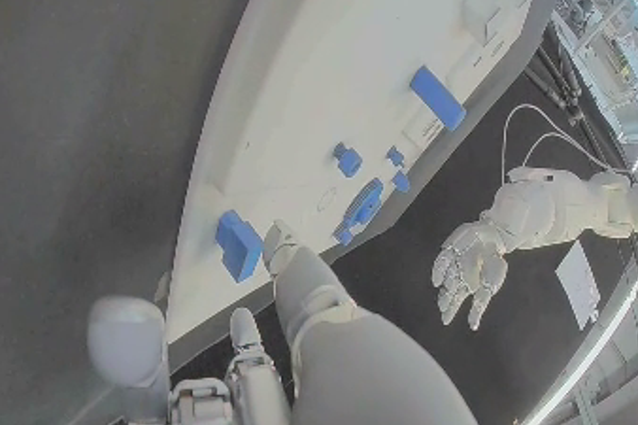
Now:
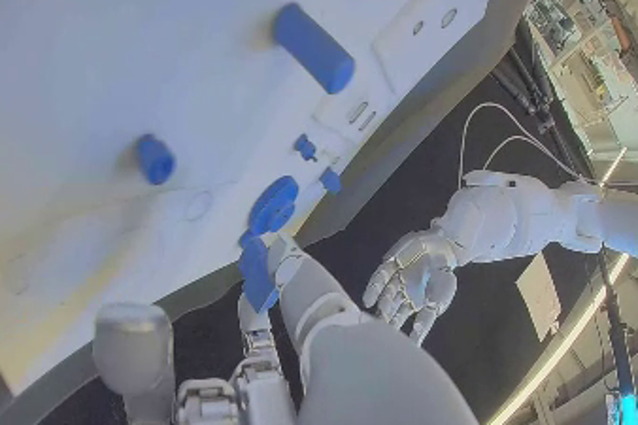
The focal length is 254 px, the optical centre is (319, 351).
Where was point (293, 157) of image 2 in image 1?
[385, 164]
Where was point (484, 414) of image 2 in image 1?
[528, 407]
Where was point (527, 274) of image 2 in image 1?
[566, 262]
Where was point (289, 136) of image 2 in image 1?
[387, 148]
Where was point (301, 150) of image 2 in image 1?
[391, 158]
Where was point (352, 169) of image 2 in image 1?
[415, 169]
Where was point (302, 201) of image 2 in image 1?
[383, 197]
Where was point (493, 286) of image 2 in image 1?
[536, 273]
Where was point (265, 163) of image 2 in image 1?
[368, 168]
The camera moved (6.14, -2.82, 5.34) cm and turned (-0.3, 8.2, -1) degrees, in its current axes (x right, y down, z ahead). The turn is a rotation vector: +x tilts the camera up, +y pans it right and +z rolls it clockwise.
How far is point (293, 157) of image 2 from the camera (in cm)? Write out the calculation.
Match in image 1: (385, 164)
Lens distortion: too large to triangulate
Depth by eye: about 20.4 cm
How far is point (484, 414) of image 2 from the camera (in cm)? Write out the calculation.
Match in image 1: (528, 407)
Lens distortion: too large to triangulate
Depth by eye: about 108.5 cm
